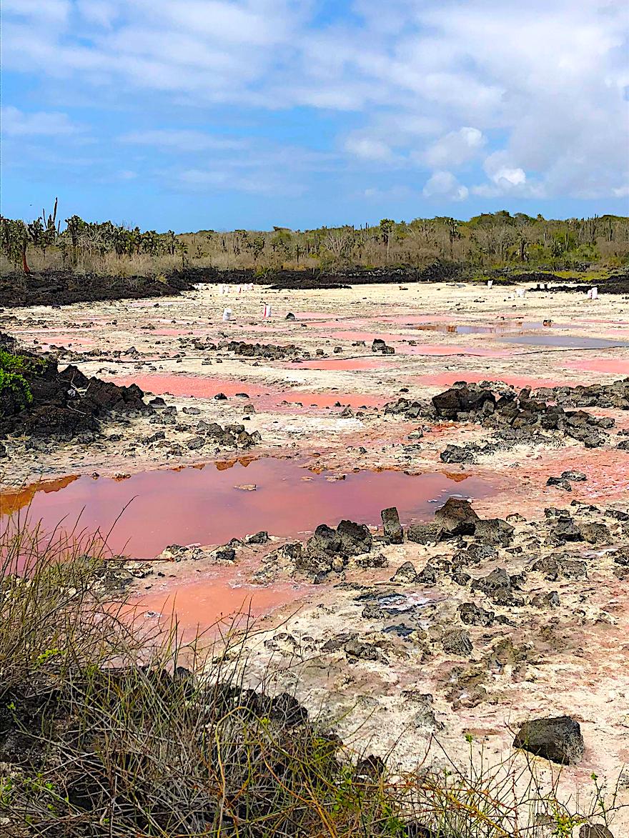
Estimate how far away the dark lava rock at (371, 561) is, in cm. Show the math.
Edge pixels: (355, 562), (387, 560)
Actual size ≈ 24.7 cm
Size in the image = √((387 - 355)² + (562 - 560)²) = 32 px
Focal length ≈ 790 px
Distance = focal length · actual size / size in the image = 790 · 24.7 / 32 = 609.8 cm
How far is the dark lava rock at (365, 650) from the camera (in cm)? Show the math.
Edge pixels: (344, 645), (382, 656)
Actual size ≈ 23.1 cm
Size in the image = √((382 - 344)² + (656 - 645)²) = 40 px
Distance = focal length · actual size / size in the image = 790 · 23.1 / 40 = 456.2 cm
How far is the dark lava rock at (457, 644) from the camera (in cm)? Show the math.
Edge pixels: (441, 643), (472, 643)
Actual size ≈ 18.5 cm
Size in the image = 472 - 441 = 31 px
Distance = focal length · actual size / size in the image = 790 · 18.5 / 31 = 471.5 cm
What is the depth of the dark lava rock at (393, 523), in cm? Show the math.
Edge pixels: (389, 507), (395, 544)
Actual size ≈ 32.0 cm
Size in the image = √((395 - 389)² + (544 - 507)²) = 37 px
Distance = focal length · actual size / size in the image = 790 · 32.0 / 37 = 683.2 cm
